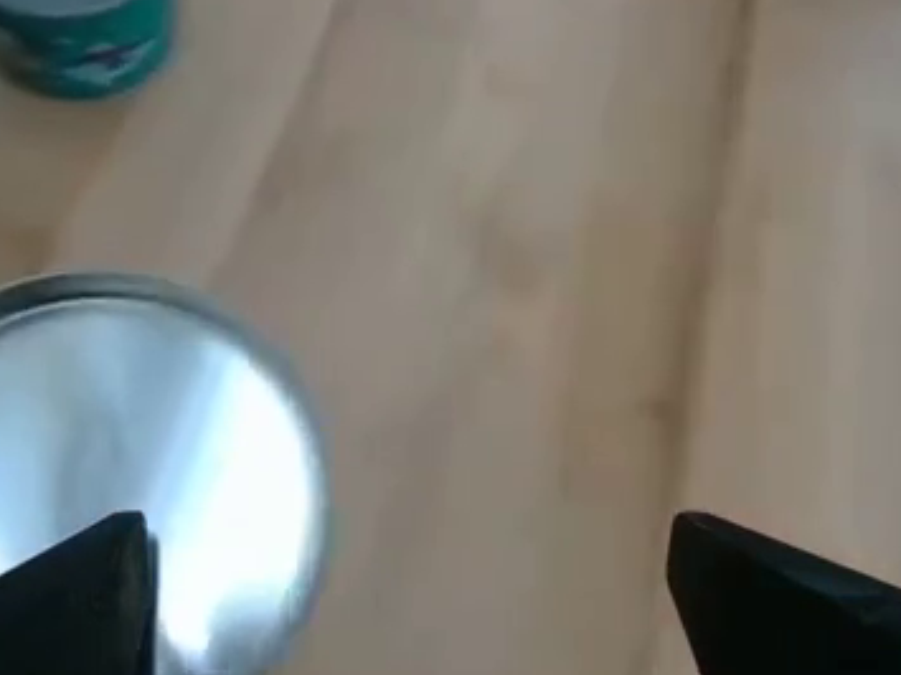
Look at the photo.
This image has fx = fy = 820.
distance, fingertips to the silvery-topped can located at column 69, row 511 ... 4.7 centimeters
